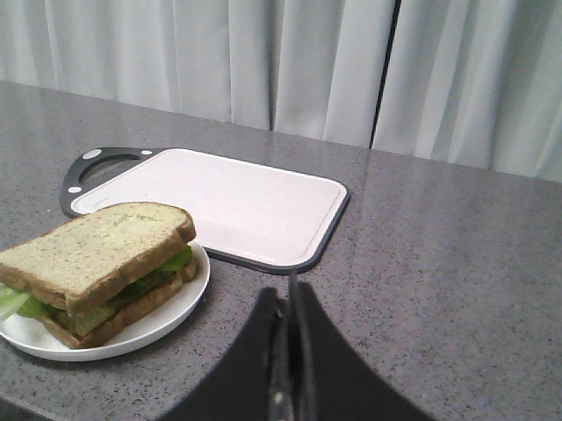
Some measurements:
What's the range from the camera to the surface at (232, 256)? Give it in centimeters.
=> 44.9 cm
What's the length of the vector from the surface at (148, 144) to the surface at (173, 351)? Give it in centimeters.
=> 47.1 cm
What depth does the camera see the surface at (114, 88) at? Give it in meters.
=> 0.944 m
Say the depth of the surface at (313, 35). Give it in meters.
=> 0.760 m
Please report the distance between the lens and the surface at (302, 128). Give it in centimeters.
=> 84.2 cm
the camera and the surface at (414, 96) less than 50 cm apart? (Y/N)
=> N
